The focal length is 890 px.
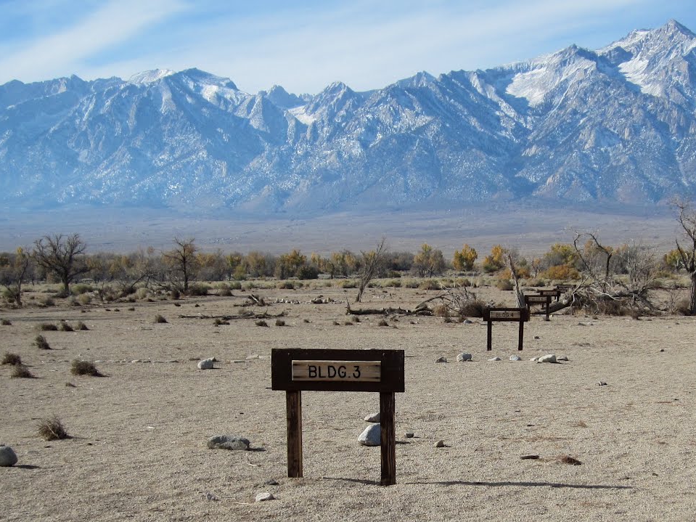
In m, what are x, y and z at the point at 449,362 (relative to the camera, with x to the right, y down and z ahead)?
(1.99, 1.99, 17.38)

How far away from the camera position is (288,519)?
6608 mm

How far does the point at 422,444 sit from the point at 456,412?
2160 millimetres

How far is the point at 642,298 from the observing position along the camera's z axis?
30224 millimetres

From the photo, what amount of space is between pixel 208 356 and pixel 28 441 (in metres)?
9.54

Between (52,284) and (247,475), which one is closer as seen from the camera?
(247,475)

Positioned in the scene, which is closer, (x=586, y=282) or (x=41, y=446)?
(x=41, y=446)

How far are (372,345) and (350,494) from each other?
45.0ft

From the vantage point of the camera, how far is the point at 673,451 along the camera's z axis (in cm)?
870

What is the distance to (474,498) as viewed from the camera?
707 cm

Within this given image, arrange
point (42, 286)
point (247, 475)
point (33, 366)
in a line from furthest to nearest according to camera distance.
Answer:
point (42, 286), point (33, 366), point (247, 475)

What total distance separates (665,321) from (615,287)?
481cm

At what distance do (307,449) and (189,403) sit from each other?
3932 mm

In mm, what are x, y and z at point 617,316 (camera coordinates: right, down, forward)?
(9162, 1873, 30175)

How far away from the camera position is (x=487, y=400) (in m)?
12.3

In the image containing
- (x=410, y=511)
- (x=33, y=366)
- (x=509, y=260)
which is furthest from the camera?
(x=509, y=260)

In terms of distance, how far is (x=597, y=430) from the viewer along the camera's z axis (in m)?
9.85

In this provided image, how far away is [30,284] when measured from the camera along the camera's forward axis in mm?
62049

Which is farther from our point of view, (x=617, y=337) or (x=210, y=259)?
(x=210, y=259)

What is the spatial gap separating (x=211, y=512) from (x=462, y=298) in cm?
2455

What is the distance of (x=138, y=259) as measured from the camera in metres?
76.8

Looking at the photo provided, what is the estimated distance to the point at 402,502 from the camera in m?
6.93

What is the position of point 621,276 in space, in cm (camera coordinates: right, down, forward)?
(1640, 96, 5328)
